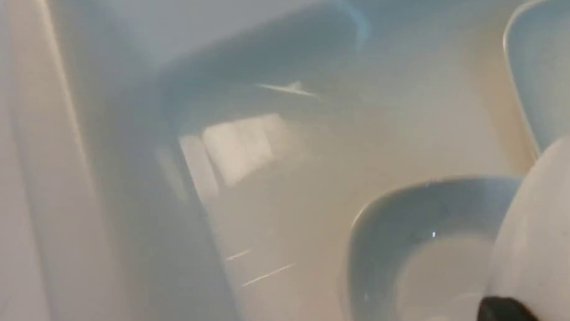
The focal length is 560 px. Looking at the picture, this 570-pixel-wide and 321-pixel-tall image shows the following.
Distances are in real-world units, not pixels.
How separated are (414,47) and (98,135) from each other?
236 millimetres

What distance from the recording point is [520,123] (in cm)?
35.5

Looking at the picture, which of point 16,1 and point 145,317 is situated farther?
point 16,1

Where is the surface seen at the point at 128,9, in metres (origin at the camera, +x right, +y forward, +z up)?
(-0.122, 0.460, 0.118)

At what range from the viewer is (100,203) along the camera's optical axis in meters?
0.399

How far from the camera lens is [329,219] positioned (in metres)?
0.367

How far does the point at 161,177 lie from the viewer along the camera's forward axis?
0.401 m

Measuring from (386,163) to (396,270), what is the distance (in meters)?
0.084

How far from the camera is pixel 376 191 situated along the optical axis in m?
0.368

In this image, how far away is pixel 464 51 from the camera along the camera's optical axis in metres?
0.400

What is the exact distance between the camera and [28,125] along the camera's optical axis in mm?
436

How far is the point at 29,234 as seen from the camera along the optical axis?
403 mm

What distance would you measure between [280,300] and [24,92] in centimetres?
25.7

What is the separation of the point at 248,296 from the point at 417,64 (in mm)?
199

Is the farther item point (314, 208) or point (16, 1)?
point (16, 1)

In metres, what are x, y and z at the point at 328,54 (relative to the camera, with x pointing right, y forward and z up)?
(0.032, 0.419, 0.077)

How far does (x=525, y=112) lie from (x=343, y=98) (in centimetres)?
12.2

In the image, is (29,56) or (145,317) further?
(29,56)

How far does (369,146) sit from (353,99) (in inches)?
1.52

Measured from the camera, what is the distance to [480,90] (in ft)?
1.263

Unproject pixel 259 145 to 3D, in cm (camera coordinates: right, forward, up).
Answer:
(-1.8, 39.9, 1.1)
